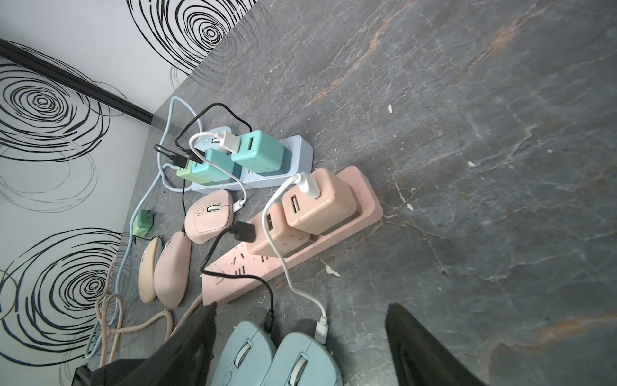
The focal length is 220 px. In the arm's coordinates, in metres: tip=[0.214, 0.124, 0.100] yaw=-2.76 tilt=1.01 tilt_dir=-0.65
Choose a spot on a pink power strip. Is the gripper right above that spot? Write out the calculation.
Pink power strip: at (221, 290)
Where the gripper would land: (382, 299)
Error right in the picture ≈ -0.168 m
Error up in the picture ≈ 0.000 m
Picture right, in the arm's axes = (cos(yaw), sin(yaw)) = (cos(-2.76), sin(-2.76)) = (-0.928, -0.372)
Picture up, in the arm's axes = (-sin(yaw), cos(yaw)) = (0.372, -0.928)
Move = error right * picture right + error up * picture up = -0.168 * (-0.928, -0.372) + 0.000 * (0.372, -0.928) = (0.156, 0.062) m
New position = tip + move = (0.214, 0.124) + (0.156, 0.062) = (0.370, 0.186) m
Length of the move = sqrt(0.156^2 + 0.062^2) = 0.168 m
Lined up (within 0.02 m)? 0.168 >= 0.02, so no
